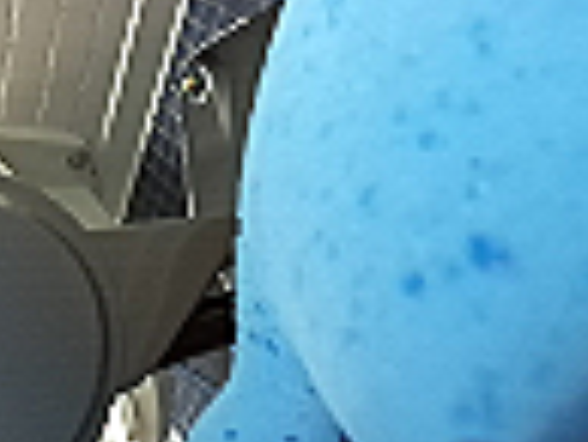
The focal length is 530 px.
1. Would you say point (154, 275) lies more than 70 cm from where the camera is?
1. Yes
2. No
2
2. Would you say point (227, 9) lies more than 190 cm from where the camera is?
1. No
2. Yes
1
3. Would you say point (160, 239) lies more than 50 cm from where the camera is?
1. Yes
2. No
2
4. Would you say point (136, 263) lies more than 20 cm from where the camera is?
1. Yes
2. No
1
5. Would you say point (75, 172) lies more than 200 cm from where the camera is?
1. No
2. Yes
1
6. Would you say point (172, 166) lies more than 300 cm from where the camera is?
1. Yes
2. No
2
